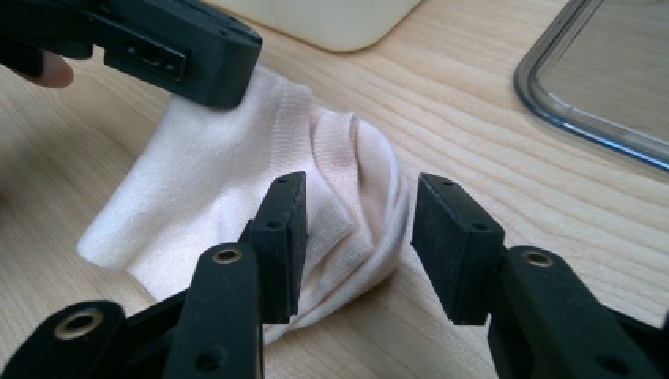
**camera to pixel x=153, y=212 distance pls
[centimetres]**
9.9

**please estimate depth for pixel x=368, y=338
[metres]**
0.109

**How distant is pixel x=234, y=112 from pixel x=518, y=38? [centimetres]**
15.7

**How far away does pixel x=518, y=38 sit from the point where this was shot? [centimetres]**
17.7

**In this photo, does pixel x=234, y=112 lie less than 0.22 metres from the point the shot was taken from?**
yes

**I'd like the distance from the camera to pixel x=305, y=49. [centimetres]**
19.3

